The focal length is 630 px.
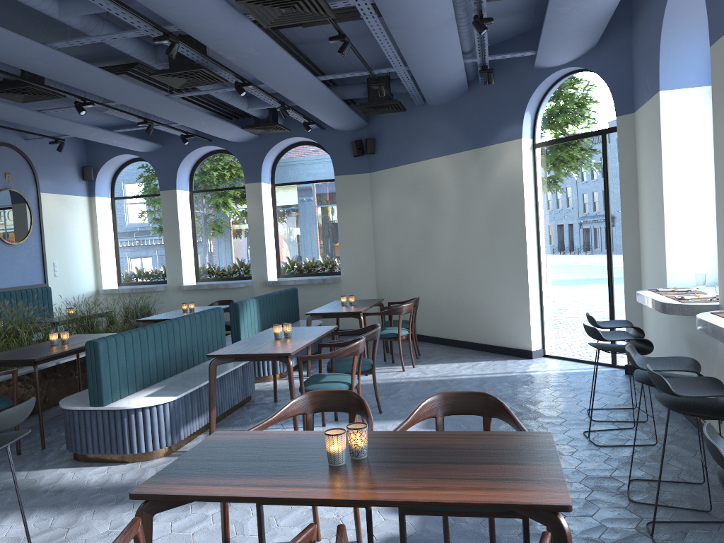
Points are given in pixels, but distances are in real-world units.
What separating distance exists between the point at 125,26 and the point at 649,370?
232 inches

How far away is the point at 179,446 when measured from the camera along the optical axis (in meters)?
5.00

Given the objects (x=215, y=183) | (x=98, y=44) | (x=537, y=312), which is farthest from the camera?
(x=215, y=183)

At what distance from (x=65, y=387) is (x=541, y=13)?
660cm

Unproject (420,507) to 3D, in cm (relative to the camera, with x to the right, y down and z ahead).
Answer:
(18, 72, 192)

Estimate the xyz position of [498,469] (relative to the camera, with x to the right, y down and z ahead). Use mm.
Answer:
(468, 675, 2143)

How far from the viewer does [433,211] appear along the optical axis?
29.6ft

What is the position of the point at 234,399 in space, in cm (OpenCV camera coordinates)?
(-121, 122, 596)

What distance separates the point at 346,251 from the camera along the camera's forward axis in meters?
10.5

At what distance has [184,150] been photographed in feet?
36.0

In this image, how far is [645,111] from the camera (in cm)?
583

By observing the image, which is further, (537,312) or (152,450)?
(537,312)

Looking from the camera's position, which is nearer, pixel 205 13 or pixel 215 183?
pixel 205 13

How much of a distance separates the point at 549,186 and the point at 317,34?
3.22 meters

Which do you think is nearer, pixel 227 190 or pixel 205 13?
pixel 205 13

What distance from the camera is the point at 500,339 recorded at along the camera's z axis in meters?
8.10

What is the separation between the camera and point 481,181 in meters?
8.18

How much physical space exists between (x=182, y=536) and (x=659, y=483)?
2516mm

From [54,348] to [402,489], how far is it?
480 cm

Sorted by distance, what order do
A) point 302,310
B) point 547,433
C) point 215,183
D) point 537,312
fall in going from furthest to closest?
point 215,183
point 302,310
point 537,312
point 547,433

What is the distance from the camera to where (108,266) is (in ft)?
38.3

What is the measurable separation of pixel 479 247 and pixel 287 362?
4.23 metres

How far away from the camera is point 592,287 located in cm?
711
